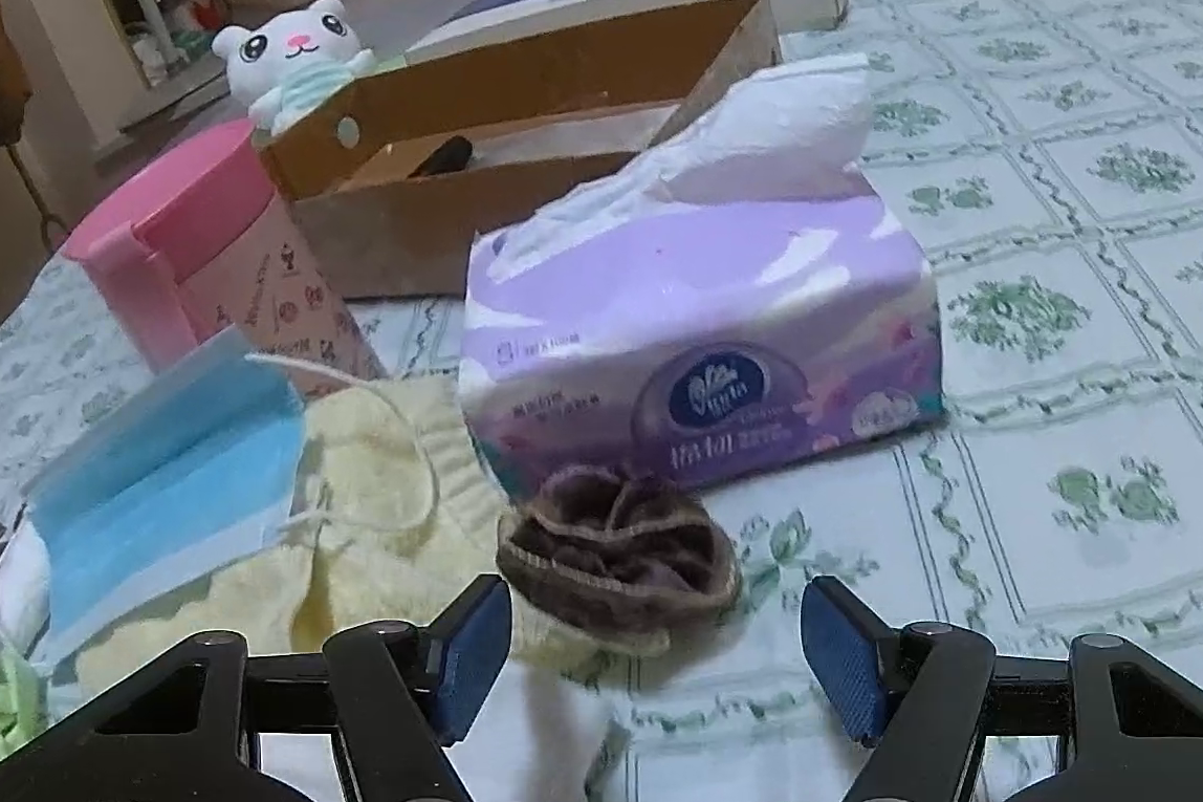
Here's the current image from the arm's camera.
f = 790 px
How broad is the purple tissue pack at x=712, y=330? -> 0.131 metres.
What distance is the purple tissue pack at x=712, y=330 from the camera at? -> 0.206 metres.
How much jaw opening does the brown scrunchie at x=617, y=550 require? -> 0.058 metres.
